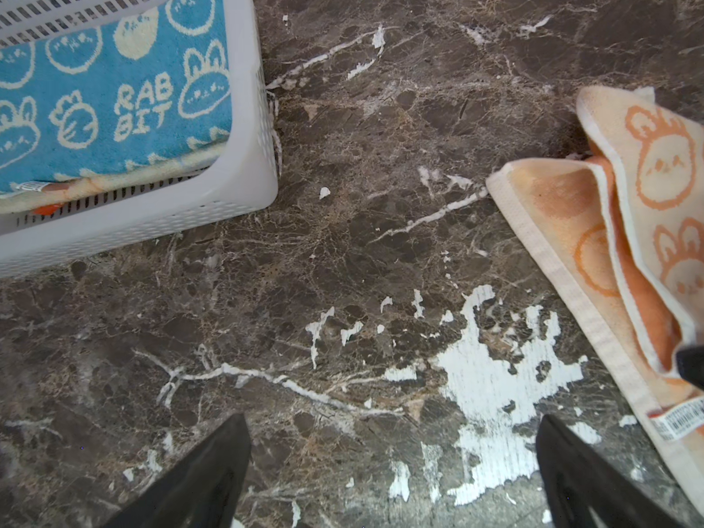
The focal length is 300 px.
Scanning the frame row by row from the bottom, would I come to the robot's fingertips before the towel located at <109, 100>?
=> yes
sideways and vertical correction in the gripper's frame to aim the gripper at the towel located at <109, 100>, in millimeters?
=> left: 232 mm, then up: 89 mm
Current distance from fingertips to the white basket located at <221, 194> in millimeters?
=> 129 mm
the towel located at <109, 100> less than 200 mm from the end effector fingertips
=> no
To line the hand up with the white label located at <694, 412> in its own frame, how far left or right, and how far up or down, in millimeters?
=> right: 197 mm, then down: 78 mm
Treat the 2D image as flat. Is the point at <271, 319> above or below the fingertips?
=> above
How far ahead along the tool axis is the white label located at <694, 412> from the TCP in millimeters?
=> 66 mm
